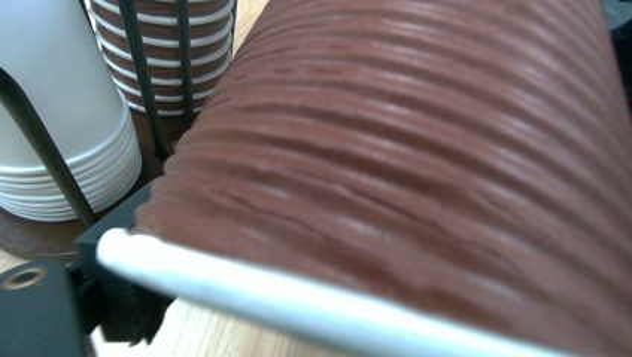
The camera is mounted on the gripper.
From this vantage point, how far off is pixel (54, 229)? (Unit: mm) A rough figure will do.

170 millimetres

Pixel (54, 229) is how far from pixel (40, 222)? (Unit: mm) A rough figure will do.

8 millimetres

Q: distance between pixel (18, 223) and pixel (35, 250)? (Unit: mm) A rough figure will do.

19 millimetres

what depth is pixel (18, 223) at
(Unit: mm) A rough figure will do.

168 millimetres

